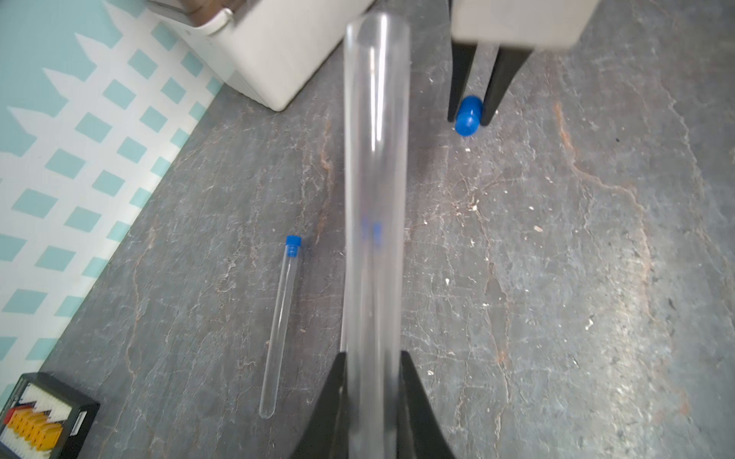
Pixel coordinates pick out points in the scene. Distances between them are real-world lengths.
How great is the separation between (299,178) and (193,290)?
185mm

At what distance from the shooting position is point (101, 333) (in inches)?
13.39

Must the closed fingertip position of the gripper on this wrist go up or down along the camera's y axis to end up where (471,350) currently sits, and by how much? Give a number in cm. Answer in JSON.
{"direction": "down", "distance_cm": 4.5}

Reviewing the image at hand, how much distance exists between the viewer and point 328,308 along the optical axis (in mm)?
255

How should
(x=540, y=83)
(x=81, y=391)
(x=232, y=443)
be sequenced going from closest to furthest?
1. (x=232, y=443)
2. (x=540, y=83)
3. (x=81, y=391)

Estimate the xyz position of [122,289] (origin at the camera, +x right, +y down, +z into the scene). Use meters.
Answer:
(-0.351, 0.088, 0.360)

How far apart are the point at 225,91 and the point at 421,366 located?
1.743ft

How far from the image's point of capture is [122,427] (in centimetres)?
27.8

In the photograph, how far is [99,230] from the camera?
410 millimetres

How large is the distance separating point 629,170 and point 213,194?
0.478 meters

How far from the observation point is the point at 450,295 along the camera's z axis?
22.4cm

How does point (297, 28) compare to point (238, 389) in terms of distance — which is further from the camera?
point (297, 28)

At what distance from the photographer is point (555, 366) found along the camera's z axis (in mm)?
185

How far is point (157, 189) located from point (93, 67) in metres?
0.175

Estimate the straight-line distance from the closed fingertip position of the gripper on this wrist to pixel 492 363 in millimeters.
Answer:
147

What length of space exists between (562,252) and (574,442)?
123mm

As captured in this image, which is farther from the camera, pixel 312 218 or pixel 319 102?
pixel 319 102

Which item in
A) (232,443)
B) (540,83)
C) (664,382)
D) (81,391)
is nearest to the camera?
(664,382)

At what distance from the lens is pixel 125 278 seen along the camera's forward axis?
1.202 ft

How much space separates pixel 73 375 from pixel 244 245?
0.274m

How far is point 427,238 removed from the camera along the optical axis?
25.0 cm

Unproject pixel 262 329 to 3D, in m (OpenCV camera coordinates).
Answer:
(-0.115, 0.105, 0.269)

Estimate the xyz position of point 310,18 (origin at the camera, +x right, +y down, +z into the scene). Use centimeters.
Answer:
(-8.4, -26.0, 34.8)

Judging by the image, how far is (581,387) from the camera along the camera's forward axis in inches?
6.96

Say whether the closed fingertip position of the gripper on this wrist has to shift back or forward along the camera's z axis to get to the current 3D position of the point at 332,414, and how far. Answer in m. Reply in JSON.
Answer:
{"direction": "back", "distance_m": 0.033}

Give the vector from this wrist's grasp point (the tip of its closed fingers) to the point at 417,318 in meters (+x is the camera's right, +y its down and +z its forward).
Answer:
(0.039, 0.028, 0.130)

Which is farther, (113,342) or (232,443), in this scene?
(113,342)
